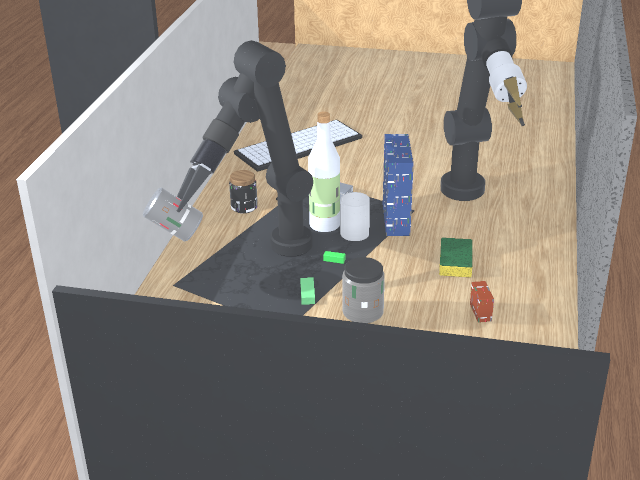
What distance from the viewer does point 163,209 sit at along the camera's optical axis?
79.22 inches

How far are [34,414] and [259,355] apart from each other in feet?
4.24

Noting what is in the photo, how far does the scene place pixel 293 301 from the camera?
2119 mm

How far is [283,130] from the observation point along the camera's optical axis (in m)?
2.10

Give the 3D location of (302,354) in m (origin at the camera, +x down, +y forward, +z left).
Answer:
(0.207, 1.725, 0.032)

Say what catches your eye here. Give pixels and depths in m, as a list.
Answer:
- jar [243, 191]: 2.404 m
- sponge [456, 257]: 2.201 m

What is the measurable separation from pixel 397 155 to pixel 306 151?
491 mm

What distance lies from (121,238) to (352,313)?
2.362 feet

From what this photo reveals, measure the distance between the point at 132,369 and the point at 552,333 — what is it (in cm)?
87.0

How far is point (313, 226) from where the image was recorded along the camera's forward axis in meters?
2.37

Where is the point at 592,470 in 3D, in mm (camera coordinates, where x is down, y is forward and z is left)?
(620, 2568, -733)

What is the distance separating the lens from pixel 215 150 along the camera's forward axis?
2.04 meters

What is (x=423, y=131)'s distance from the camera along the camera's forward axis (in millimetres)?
2835

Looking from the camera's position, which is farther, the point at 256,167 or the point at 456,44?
the point at 456,44

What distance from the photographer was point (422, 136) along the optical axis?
2807 millimetres

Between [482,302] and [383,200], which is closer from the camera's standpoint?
[482,302]

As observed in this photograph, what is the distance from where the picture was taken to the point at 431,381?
169.4 cm

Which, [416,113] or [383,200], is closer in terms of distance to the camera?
[383,200]
